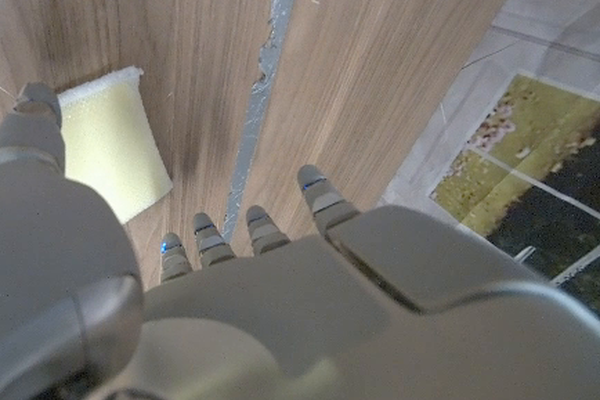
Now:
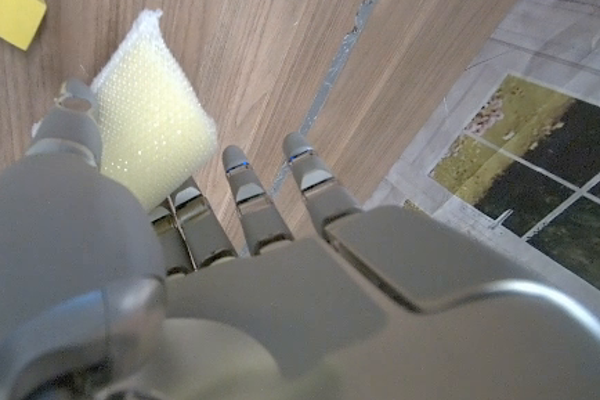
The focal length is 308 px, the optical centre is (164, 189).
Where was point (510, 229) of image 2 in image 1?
[534, 270]
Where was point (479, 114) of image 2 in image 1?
[484, 124]
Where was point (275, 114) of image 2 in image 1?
[190, 181]
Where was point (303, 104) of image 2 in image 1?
[225, 163]
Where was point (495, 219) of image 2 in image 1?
[514, 256]
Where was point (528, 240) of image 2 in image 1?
[559, 286]
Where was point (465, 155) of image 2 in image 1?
[470, 175]
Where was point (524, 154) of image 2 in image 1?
[545, 178]
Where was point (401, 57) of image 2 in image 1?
[353, 82]
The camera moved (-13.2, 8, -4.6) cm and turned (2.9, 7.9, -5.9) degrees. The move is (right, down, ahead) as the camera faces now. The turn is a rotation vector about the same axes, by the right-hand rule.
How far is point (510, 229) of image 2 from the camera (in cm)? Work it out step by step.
Same point in image 1: (534, 270)
Lens distortion: small, but non-square pixels can throw off triangulation
Depth ≈ 39.6 cm
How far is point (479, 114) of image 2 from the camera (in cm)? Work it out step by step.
Same point in image 1: (484, 124)
Lens distortion: small
With the camera's turn undone = (484, 124) rotated by (-2.9, -7.9, 5.9) degrees = (408, 174)
Parallax in x = 408 - 479 = -71 px
Pixels from centre = 408 - 164 = 244 px
Depth = (focal length * move right - pixels from centre * move ahead) / parallax = (308 * (-13.2) - 244 * (-4.6)) / (-71) = (-4065.6 - (-1122.4)) / (-71) = -2943.2 / (-71) = 41.5 cm
